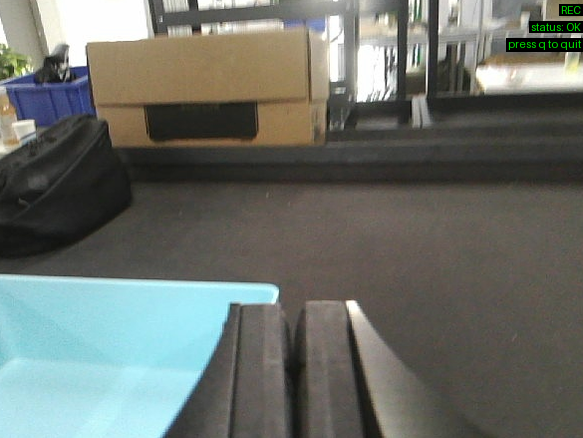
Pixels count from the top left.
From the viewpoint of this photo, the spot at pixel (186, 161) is 40.3 in away.
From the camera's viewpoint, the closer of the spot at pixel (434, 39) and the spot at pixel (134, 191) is the spot at pixel (134, 191).
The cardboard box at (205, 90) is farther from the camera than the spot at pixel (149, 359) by 18.4 in.
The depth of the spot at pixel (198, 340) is 19.2 in.
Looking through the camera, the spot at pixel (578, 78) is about 73.5 in away.
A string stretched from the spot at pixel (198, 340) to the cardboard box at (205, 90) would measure 24.4 in.
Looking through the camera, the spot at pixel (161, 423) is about 17.5 in away.
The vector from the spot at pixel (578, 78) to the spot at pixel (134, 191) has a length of 67.2 in.
